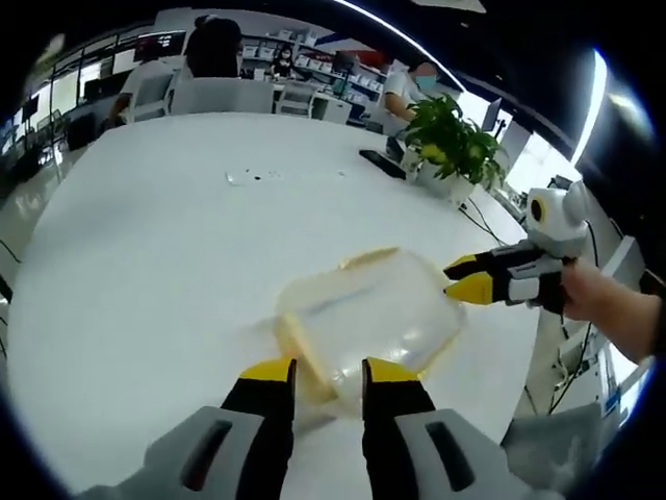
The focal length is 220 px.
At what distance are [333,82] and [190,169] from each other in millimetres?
4819

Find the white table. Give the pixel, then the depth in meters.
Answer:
[155, 250], 0.200 meters

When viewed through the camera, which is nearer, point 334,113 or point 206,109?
point 206,109

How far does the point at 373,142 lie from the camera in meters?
0.89

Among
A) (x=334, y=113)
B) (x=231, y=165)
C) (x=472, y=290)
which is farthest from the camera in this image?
(x=334, y=113)

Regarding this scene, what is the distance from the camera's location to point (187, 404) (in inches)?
4.69

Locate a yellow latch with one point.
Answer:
(296, 344)

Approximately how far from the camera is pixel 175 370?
0.13 metres

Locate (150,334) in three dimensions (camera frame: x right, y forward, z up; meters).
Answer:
(-0.164, 0.142, -0.070)

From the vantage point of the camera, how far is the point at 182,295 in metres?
0.18

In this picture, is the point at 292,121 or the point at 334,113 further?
the point at 334,113

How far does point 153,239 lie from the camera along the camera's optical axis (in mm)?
208

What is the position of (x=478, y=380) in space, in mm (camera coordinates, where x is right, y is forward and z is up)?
(205, 218, -169)

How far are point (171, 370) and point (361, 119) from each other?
5.51 m

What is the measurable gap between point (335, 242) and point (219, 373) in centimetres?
22.6

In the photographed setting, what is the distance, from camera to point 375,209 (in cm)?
42.3

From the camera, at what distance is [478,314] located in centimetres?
31.3

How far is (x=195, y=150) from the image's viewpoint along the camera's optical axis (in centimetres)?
38.3

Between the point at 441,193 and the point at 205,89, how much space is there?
991 mm
